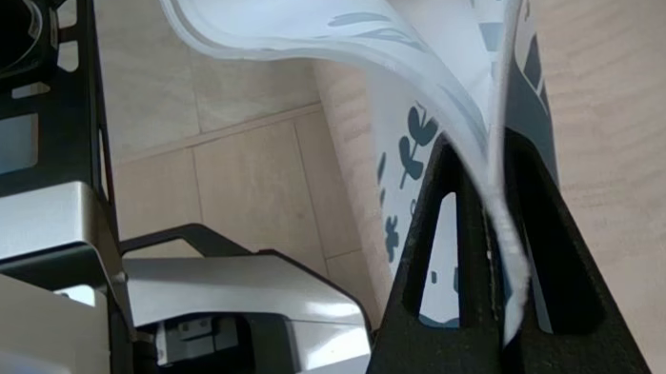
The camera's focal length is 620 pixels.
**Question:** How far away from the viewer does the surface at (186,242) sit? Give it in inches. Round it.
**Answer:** It's 37 inches away.

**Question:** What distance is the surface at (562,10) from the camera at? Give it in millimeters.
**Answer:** 322 millimeters.

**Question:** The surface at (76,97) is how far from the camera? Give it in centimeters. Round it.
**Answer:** 57 centimeters, roughly.

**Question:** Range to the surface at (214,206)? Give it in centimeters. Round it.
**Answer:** About 122 centimeters from the camera.

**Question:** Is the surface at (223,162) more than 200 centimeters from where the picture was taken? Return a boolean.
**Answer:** False

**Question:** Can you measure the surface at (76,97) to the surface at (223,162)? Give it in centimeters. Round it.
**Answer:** Somewhere around 68 centimeters.

